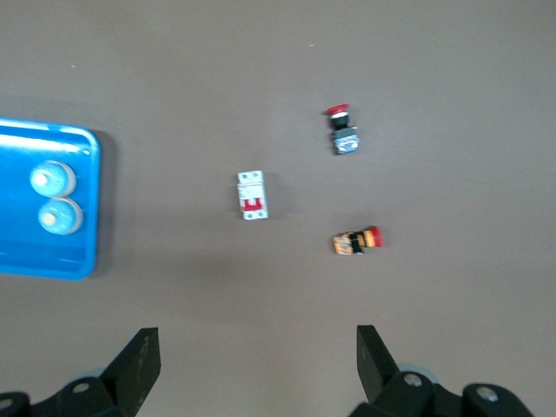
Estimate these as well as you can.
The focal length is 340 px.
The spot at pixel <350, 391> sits 63.3 cm from the camera.
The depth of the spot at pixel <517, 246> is 59.5 cm.
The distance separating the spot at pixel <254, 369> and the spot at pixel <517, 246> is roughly 52.8 cm.
